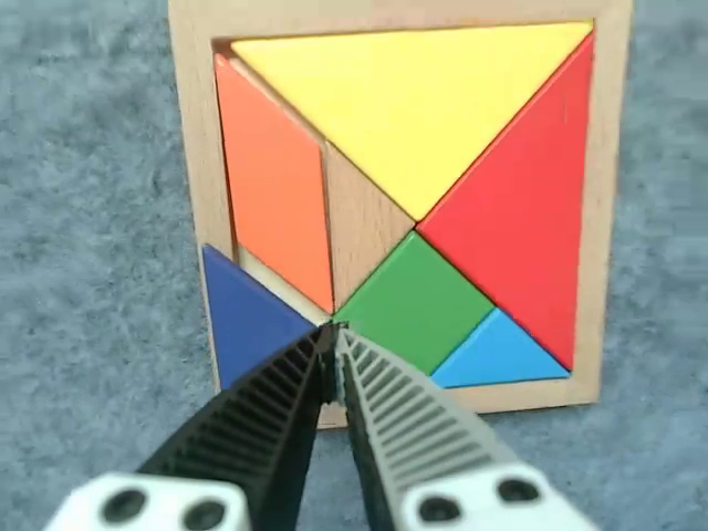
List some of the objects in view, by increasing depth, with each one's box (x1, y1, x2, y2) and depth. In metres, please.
yellow triangle block: [232, 22, 592, 220]; 0.135 m
orange parallelogram block: [215, 54, 333, 313]; 0.138 m
wooden puzzle tray: [170, 0, 632, 413]; 0.139 m
red triangle block: [417, 34, 593, 369]; 0.143 m
blue triangle block: [202, 246, 315, 388]; 0.147 m
green square block: [334, 231, 493, 375]; 0.147 m
blue triangle block: [431, 308, 570, 388]; 0.152 m

